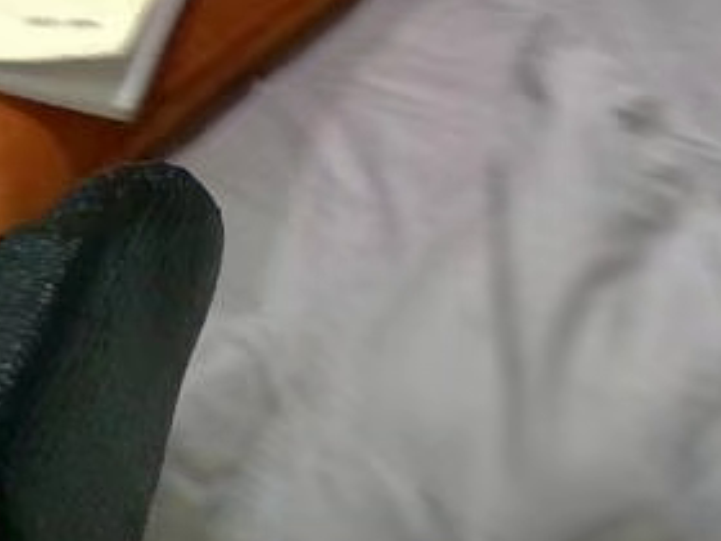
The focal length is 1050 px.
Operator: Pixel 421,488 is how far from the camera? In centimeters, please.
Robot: Maybe 42.3 cm.
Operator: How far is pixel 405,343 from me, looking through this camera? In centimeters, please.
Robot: About 44.6 cm from the camera.
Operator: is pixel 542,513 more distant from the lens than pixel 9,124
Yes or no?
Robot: No
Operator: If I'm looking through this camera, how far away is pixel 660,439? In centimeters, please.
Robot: Approximately 39.6 cm.
